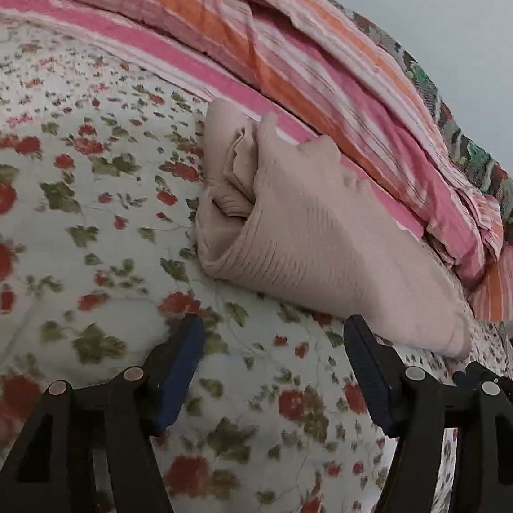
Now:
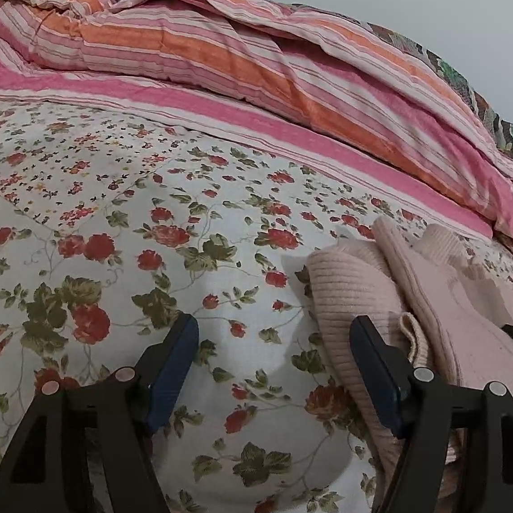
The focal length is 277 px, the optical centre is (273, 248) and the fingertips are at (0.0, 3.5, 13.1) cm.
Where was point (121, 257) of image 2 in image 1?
[43, 155]
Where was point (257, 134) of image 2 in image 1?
[204, 85]
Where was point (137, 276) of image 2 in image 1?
[51, 170]
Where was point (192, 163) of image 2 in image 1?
[132, 96]
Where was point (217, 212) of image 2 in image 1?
[135, 138]
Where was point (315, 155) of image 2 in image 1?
[253, 114]
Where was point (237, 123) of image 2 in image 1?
[189, 72]
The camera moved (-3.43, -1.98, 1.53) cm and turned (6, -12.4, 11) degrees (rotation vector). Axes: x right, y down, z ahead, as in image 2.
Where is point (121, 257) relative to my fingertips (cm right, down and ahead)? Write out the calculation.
Same point in image 1: (43, 155)
Lens distortion: too large to triangulate
Estimated depth ≈ 12.1 cm
Right of the camera ≈ -7.4 cm
Down from the camera ≈ 0.4 cm
From the fingertips = (right, down, depth) - fingertips = (-7.4, 0.4, 12.1) - (0.0, 3.5, 13.1) = (-7.4, -3.1, -1.0) cm
Would closing now pinch that exact spot? no
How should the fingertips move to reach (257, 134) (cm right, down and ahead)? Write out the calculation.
Same point in image 1: (204, 85)
Lens distortion: too large to triangulate
Estimated depth ≈ 31.2 cm
Right of the camera ≈ -1.9 cm
Down from the camera ≈ -13.7 cm
From the fingertips = (right, down, depth) - fingertips = (-1.9, -13.7, 31.2) - (0.0, 3.5, 13.1) = (-1.9, -17.2, 18.1) cm
Would closing now pinch that exact spot? no
